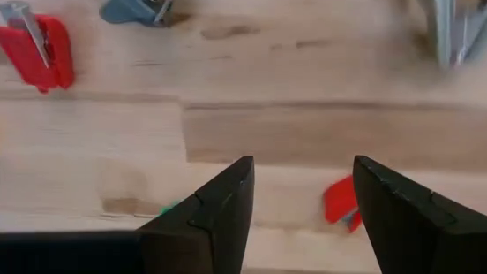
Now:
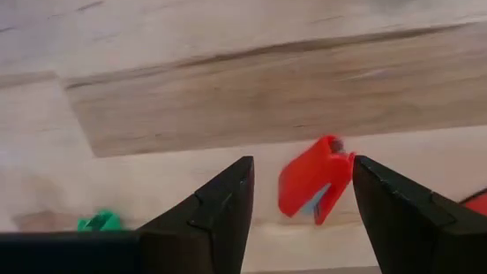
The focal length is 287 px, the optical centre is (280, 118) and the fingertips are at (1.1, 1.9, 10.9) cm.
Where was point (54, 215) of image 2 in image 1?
[137, 201]
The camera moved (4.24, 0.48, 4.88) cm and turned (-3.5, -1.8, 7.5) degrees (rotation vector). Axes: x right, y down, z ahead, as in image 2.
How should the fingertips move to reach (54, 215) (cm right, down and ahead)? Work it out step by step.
In image 1: (137, 201)
Lens distortion: small
Without the rotation = (137, 201) rotated by (3.5, 1.8, -7.5) degrees = (161, 198)
Shift in x = 161 - 54 = 107 px
Pixels from centre = 161 - 280 = -119 px
Depth = (focal length · move right - pixels from centre · move ahead) / shift = (287 · 4.24 - (-119) · 4.88) / 107 = (1216.88 - (-580.72)) / 107 = 1797.6 / 107 = 16.8 cm
Right of the camera ≈ -13.5 cm
Down from the camera ≈ 5.8 cm
Offset = (right, down, depth) - fingertips = (-13.5, 5.8, 16.8) - (1.1, 1.9, 10.9) = (-14.6, 3.9, 5.9) cm
Is that point where the fingertips would close? no
